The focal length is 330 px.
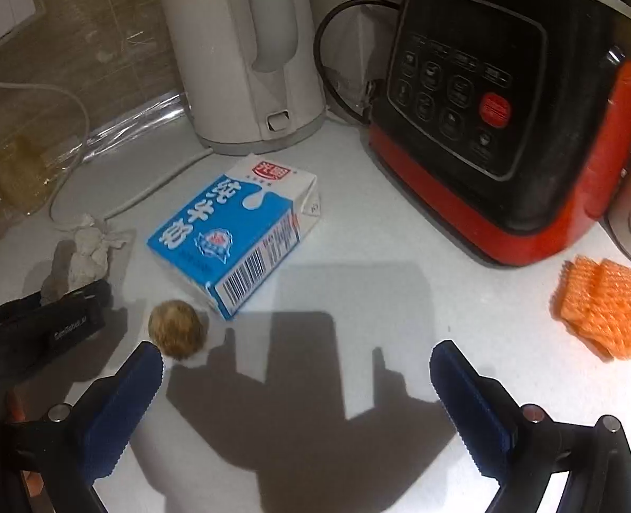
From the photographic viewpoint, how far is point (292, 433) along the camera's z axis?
0.498 feet

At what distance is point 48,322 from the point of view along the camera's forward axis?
0.108 metres

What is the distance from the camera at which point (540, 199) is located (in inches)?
5.91

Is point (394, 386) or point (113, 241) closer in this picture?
point (394, 386)

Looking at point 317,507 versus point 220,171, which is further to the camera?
point 220,171

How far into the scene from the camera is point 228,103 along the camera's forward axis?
10.25 inches

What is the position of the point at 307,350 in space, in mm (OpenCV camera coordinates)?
(-4, 53, 181)

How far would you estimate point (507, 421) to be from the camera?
2.57 inches

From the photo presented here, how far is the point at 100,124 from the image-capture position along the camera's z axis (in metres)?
0.342

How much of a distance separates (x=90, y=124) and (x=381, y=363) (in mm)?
440

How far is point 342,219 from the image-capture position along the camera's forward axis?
24.0cm

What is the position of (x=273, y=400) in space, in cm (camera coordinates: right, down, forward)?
(-2.2, 7.8, 16.3)

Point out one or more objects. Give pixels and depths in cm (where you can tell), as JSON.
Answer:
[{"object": "orange foam net", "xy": [605, 307]}, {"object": "white kettle", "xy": [244, 27], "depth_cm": 20.1}]

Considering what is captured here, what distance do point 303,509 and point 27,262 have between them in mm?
345

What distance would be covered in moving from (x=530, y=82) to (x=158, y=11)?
405mm

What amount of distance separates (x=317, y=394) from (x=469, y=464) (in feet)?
0.306

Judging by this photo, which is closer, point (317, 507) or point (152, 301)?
point (317, 507)

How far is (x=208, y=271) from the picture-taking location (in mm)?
168
